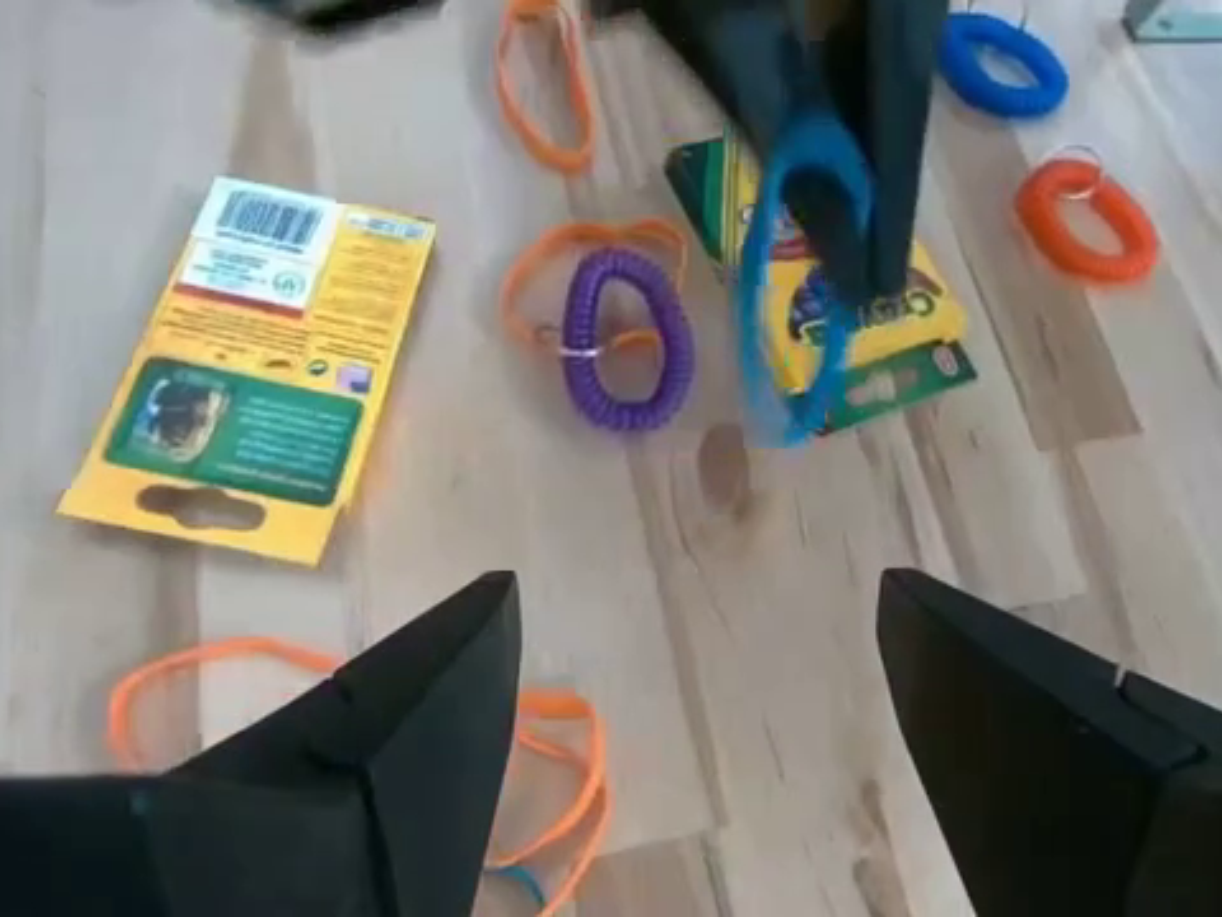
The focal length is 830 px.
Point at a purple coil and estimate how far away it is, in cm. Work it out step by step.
Location: (607, 266)
Endpoints: (628, 250), (628, 431)
Size in the image = 431 - 250 = 181 px
Physical size ~ 5.8 cm
Depth = focal length * physical size / size in the image = 830 * 5.8 / 181 = 26.6 cm
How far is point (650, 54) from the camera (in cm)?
31.5
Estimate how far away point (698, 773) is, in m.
0.226
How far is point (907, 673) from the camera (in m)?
0.096
